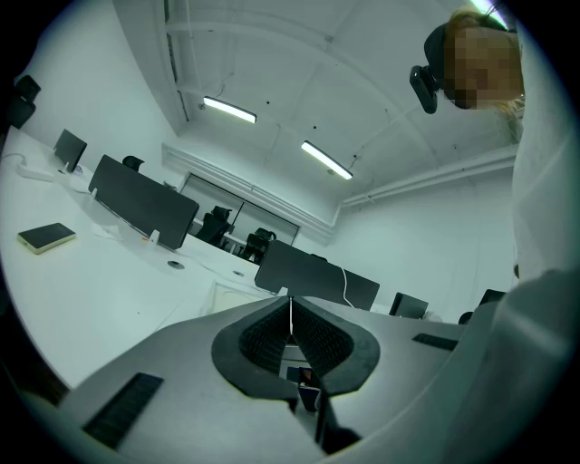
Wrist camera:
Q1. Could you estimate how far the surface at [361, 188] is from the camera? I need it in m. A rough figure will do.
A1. 3.26 meters

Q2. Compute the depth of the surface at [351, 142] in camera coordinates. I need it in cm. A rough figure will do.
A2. 233 centimeters

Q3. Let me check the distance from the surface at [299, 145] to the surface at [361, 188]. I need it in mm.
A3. 1891 millimeters

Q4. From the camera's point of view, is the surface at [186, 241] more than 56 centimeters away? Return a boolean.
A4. True

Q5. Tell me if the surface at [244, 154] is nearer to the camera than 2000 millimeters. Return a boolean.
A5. False

